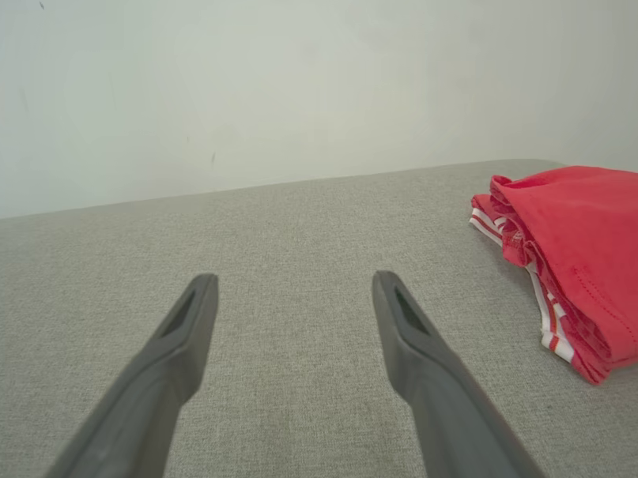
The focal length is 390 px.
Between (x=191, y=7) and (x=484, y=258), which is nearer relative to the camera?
(x=484, y=258)

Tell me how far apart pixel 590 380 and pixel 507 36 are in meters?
0.538

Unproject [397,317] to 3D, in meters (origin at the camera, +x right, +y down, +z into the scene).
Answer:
(0.019, 0.019, 0.094)

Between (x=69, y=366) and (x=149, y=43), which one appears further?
(x=149, y=43)

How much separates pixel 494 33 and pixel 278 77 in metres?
0.313

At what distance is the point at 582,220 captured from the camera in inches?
9.61

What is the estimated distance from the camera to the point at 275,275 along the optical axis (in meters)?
0.300

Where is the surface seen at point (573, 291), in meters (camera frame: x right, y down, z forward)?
(0.142, 0.029, 0.216)

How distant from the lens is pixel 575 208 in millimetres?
254

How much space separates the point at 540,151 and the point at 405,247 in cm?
47.0

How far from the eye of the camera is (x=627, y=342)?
0.622 feet

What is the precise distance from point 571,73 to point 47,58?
30.44 inches

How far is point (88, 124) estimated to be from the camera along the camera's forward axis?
60.9cm

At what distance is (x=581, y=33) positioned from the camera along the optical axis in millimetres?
579

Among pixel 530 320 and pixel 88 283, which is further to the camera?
pixel 88 283

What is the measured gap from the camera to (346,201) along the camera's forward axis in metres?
0.415

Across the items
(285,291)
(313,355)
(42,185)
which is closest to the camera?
(313,355)

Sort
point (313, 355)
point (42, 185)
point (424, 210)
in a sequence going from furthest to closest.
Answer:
point (42, 185) → point (424, 210) → point (313, 355)

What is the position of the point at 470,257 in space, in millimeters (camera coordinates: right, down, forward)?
(116, 15, 302)

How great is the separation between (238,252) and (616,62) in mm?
640

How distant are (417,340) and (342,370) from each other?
146 millimetres

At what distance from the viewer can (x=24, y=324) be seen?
0.897 ft

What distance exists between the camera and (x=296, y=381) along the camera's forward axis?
21.8 centimetres
